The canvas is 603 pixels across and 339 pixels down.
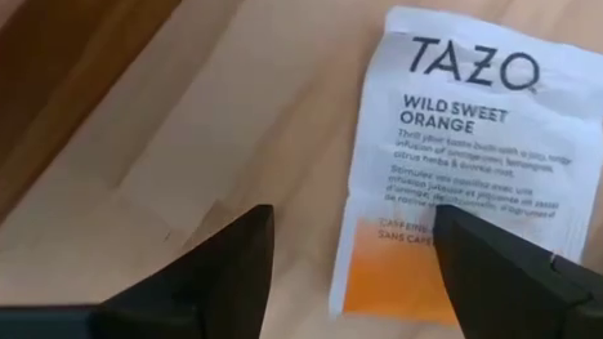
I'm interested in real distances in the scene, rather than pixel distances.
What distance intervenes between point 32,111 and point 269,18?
0.179ft

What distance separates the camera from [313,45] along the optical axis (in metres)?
0.102

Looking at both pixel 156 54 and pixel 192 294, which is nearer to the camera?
pixel 192 294

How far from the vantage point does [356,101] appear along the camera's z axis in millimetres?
104

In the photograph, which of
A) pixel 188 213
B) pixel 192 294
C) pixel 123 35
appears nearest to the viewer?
pixel 192 294

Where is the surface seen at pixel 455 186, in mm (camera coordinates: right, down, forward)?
(39, 4, 104)

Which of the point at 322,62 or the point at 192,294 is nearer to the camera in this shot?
the point at 192,294

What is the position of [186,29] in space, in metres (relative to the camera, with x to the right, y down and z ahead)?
(-0.028, -0.034, 0.101)

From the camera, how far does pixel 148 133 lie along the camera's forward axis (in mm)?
105

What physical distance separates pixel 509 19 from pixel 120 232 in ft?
0.370

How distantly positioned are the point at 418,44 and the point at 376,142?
2.6cm

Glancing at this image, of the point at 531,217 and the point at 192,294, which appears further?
the point at 531,217

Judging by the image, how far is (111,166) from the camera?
107 millimetres

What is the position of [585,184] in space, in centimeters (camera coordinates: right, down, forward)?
(7.3, 0.4, 10.4)

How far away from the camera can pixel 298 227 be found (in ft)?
0.359

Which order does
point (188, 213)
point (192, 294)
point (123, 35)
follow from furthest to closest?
1. point (188, 213)
2. point (123, 35)
3. point (192, 294)

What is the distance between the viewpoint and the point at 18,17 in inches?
2.34

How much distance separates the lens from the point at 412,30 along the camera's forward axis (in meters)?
0.097

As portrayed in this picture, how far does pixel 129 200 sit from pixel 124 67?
0.033 m

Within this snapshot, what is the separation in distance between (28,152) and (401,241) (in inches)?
3.49

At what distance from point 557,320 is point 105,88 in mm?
102

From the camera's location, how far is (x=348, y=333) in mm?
114

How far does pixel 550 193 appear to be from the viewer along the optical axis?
10.4cm
